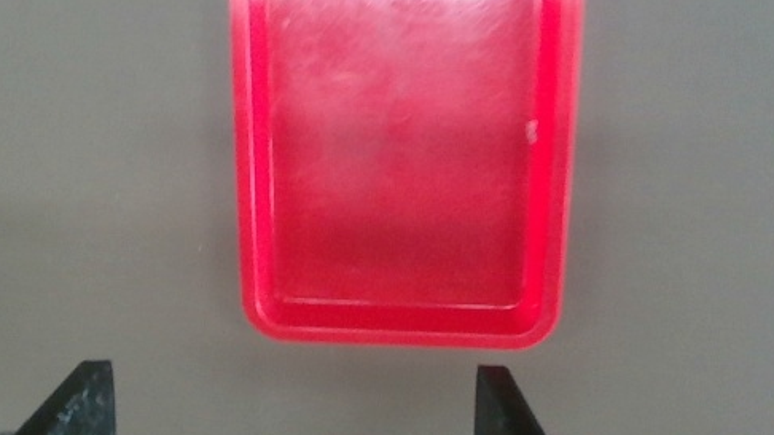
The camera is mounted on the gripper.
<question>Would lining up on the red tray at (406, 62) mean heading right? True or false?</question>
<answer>true</answer>
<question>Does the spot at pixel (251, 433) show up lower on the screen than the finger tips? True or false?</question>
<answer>True.</answer>
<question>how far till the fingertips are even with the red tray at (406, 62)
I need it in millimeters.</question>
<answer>About 351 millimeters along the axis.</answer>
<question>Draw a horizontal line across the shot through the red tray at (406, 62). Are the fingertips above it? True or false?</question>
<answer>False.</answer>
